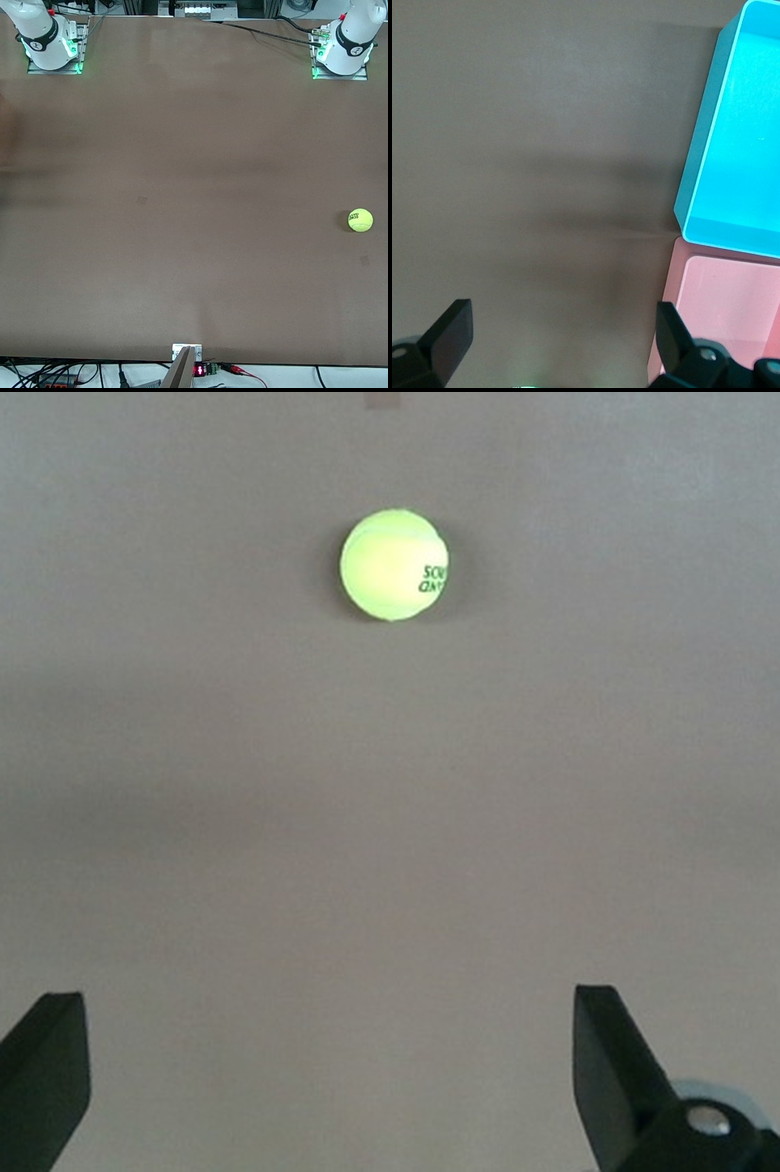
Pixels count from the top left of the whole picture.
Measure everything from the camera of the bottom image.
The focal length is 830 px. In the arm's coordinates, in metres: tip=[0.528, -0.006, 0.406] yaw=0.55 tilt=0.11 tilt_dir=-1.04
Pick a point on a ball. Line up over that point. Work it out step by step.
Ball: pixel (394, 567)
Spot straight below the gripper: (373, 670)
Error right in the image ≈ 0.015 m
Error up in the image ≈ 0.073 m
Image right, in the arm's axes = (cos(yaw), sin(yaw)) = (cos(0.55), sin(0.55)) = (0.853, 0.523)
Image up, in the arm's axes = (-sin(yaw), cos(yaw)) = (-0.523, 0.853)
Move = error right × image right + error up × image up = 0.015 × (0.853, 0.523) + 0.073 × (-0.523, 0.853) = (-0.025, 0.070) m
Goal = tip + move = (0.528, -0.006) + (-0.025, 0.070) = (0.503, 0.064) m
Length of the move = √((-0.025)² + 0.070²) = 0.074 m
Lined up before moving (within 0.02 m)? 0.074 ≥ 0.02, so no
